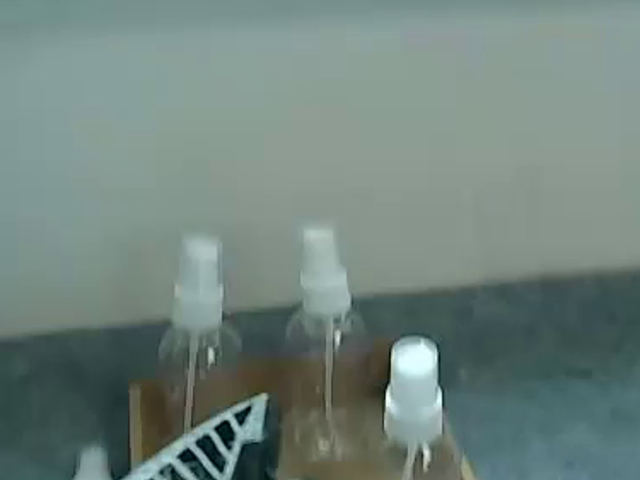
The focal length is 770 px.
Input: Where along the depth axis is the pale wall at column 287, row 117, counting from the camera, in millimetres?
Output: 452
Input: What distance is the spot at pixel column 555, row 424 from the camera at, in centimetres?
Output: 43.4
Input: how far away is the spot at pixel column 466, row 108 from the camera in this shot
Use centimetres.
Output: 46.7
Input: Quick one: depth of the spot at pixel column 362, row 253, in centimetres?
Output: 51.4
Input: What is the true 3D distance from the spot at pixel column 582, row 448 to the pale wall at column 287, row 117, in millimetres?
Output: 251
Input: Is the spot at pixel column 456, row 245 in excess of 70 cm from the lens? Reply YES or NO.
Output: NO
